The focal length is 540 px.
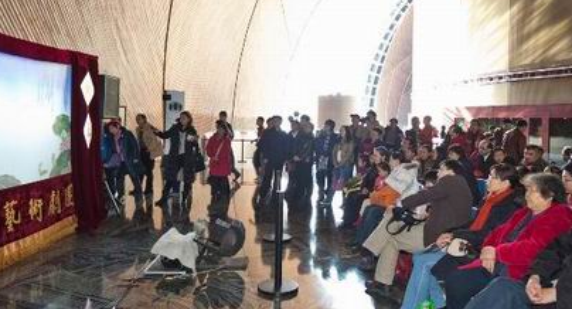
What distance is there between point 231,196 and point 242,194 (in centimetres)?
32

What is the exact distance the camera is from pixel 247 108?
2204 cm

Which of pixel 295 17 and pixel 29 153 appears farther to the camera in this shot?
pixel 295 17

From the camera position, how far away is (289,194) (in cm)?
998

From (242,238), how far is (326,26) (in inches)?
1117

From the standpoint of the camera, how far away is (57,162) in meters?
6.98

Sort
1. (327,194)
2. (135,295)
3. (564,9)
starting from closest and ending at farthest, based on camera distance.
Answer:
1. (135,295)
2. (327,194)
3. (564,9)

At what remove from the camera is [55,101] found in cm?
684

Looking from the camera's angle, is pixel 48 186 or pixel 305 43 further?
pixel 305 43

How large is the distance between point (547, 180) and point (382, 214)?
2544 mm

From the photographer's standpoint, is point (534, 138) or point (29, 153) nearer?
point (29, 153)

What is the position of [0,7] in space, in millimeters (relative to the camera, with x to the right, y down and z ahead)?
(-2961, -1521, 5957)

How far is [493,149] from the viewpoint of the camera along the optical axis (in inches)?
300

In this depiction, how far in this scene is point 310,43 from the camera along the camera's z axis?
31512mm

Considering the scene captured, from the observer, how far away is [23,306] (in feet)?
15.0

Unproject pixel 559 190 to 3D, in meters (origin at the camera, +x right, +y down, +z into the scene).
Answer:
(1.72, 0.23, 3.27)

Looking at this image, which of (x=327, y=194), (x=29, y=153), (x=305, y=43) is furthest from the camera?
(x=305, y=43)

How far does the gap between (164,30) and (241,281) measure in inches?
375

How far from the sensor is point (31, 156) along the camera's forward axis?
631cm

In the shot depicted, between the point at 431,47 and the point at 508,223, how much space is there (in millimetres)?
18342

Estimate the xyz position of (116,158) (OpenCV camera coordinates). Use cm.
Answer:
(-275, 6, 907)

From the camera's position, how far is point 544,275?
9.95ft

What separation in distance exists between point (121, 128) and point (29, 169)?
9.79 feet
